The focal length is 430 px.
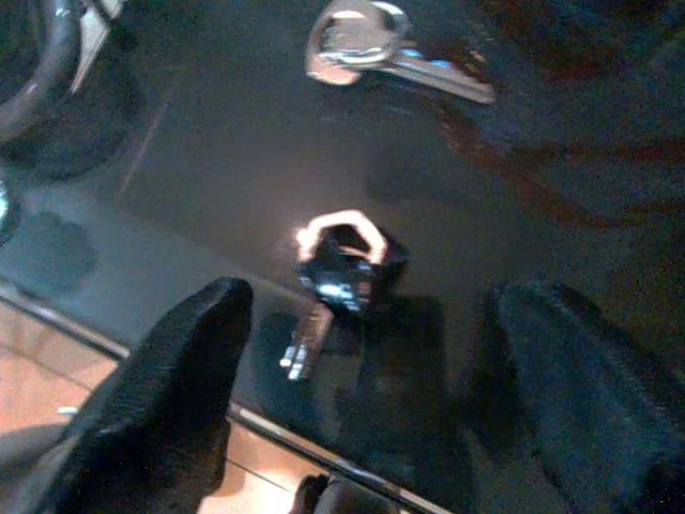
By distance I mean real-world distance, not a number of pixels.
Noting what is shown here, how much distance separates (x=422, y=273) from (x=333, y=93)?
0.060 m

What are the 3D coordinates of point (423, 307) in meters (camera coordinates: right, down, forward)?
(0.021, 0.015, 0.114)

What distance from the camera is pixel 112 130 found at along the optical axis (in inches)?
5.57

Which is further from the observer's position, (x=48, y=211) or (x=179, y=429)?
(x=48, y=211)

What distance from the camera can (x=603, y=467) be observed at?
64 mm

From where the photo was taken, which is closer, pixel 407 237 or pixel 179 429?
pixel 179 429

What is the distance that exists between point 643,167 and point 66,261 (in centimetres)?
16.9

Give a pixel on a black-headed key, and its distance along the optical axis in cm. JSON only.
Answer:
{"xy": [339, 273], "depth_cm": 9.7}

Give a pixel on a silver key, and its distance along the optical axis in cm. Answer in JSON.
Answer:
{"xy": [370, 48], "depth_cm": 12.3}

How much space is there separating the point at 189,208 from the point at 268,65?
51mm

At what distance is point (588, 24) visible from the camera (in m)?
0.122

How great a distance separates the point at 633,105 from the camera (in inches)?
4.63

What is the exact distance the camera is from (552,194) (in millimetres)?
117

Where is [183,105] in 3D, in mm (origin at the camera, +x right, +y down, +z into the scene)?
(-51, -47, 139)

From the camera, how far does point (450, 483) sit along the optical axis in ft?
0.342

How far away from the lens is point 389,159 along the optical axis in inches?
4.90

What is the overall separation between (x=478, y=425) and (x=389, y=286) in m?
0.042

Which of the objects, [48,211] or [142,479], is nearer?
[142,479]

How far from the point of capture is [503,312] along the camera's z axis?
0.314 ft
